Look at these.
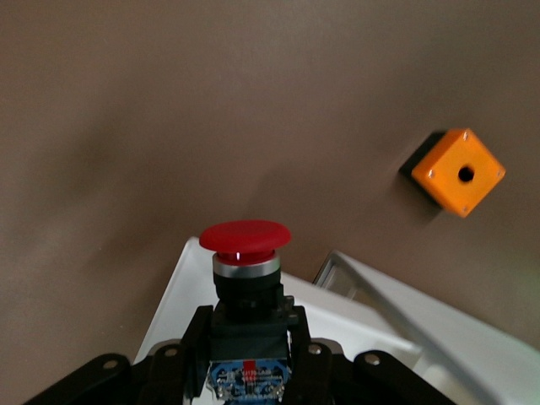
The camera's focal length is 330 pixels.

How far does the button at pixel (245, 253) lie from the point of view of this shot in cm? 13.5
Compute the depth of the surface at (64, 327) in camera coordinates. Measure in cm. 42.2
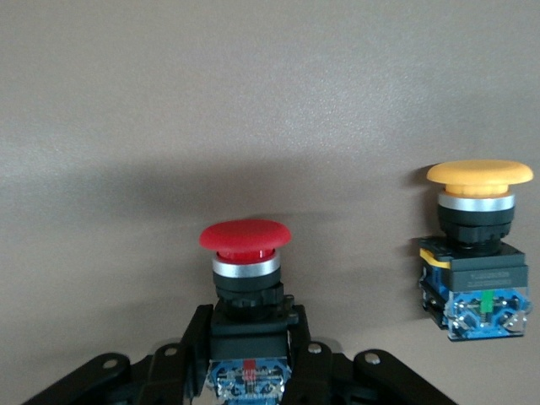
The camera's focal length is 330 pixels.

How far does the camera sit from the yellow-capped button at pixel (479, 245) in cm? 13.9
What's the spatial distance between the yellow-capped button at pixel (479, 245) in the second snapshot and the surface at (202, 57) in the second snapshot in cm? 14.9
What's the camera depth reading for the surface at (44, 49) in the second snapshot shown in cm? 15.0
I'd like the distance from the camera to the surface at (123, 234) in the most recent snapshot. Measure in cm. 16.4
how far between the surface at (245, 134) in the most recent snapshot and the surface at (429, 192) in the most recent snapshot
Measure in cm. 9.4
